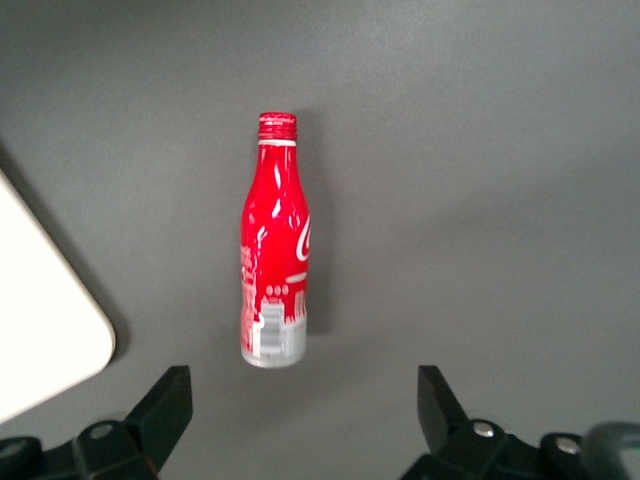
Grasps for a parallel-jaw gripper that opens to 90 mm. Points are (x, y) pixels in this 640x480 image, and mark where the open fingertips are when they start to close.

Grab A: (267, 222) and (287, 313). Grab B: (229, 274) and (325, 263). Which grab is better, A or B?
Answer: B

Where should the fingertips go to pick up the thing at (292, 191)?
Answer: [[231, 237], [324, 241]]

